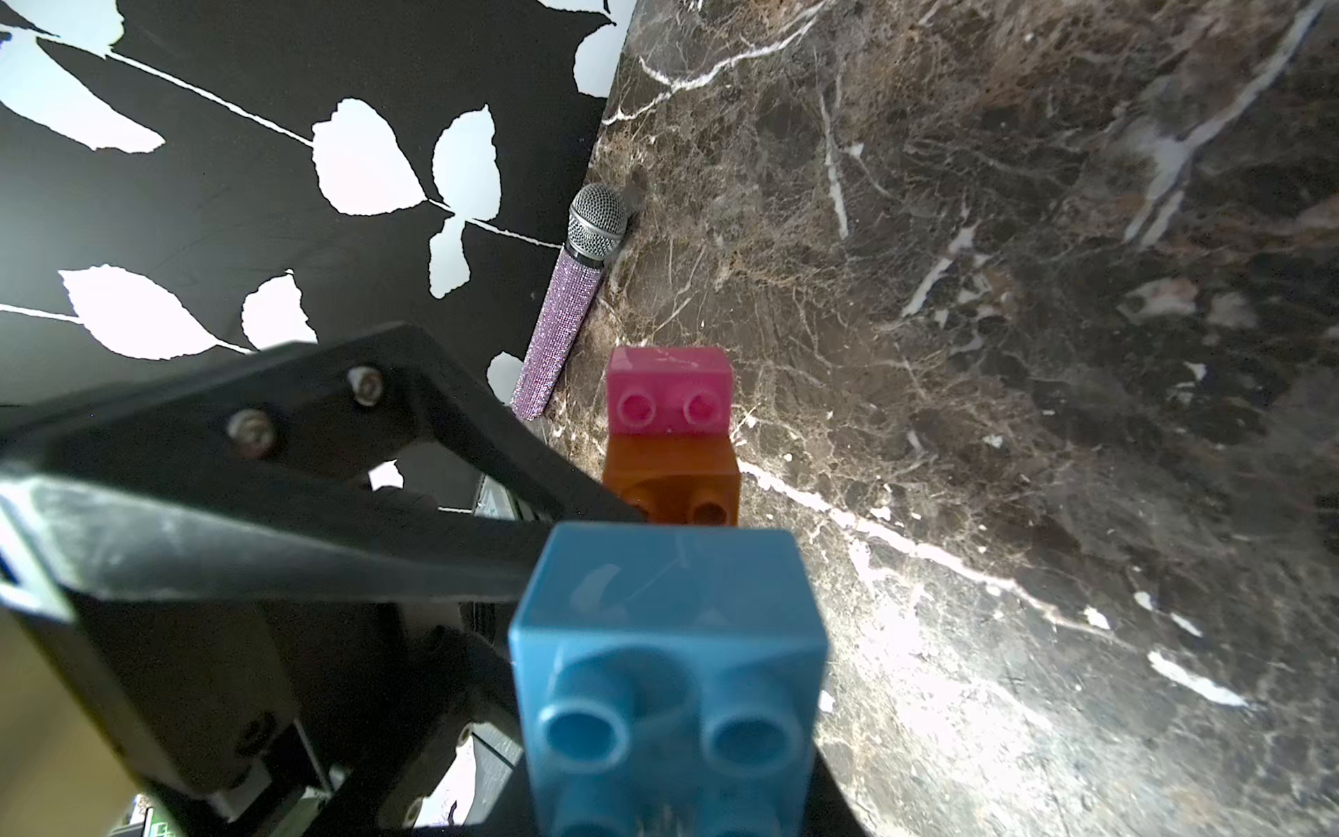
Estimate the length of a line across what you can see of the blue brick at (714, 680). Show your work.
Actual span ≈ 3.2 cm
Opposite edges: (515, 680), (823, 680)
Span in the image = 823 - 515 = 308 px
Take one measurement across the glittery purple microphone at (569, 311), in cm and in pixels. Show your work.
Actual span ≈ 22.6 cm
Opposite edges: (538, 418), (607, 187)
Span in the image = √((607 - 538)² + (418 - 187)²) = 241 px
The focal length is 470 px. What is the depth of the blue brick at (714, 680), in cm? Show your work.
Distance = focal length · actual span / span in the image = 470 · 3.2 / 308 = 4.9 cm
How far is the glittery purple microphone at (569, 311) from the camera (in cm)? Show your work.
Distance = focal length · actual span / span in the image = 470 · 22.6 / 241 = 44.1 cm
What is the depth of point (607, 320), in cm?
43.0
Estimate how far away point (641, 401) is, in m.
0.116
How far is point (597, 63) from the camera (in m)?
0.513
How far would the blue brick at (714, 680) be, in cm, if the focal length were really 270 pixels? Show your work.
Distance = focal length · actual span / span in the image = 270 · 3.2 / 308 = 2.8 cm
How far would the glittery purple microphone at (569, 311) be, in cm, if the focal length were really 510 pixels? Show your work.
Distance = focal length · actual span / span in the image = 510 · 22.6 / 241 = 47.8 cm
